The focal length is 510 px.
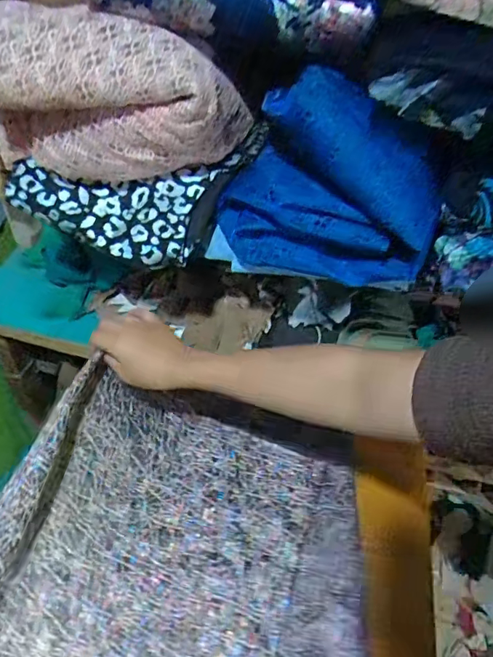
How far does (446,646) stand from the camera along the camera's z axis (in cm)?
113.4

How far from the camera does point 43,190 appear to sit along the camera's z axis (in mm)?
673

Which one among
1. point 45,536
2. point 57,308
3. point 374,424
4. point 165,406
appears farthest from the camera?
point 57,308

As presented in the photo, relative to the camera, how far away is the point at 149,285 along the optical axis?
35.97 inches

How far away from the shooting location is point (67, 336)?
87.6cm

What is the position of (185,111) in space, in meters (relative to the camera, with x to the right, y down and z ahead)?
(-0.066, -0.234, 0.549)

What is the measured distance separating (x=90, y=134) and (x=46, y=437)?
1.142 feet

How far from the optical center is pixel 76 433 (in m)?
0.561

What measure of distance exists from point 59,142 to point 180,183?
6.01 inches

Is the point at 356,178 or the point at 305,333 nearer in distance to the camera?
the point at 356,178

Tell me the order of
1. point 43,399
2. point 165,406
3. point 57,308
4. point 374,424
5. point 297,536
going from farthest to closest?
point 43,399, point 57,308, point 165,406, point 297,536, point 374,424

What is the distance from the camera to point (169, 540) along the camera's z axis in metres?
0.567

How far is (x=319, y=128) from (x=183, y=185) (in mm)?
207

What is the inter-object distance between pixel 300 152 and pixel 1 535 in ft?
1.617

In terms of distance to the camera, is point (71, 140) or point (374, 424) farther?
point (71, 140)

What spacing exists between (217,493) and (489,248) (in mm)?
428

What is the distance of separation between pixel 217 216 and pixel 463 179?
306 mm

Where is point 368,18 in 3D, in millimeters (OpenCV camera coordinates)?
(119, -302, 495)

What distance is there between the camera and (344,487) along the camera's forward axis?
2.011 ft

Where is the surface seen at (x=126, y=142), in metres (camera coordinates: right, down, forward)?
(-0.141, -0.219, 0.598)

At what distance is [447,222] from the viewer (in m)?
0.622

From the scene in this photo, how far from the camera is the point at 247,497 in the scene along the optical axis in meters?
0.601

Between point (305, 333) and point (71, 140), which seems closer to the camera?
point (71, 140)
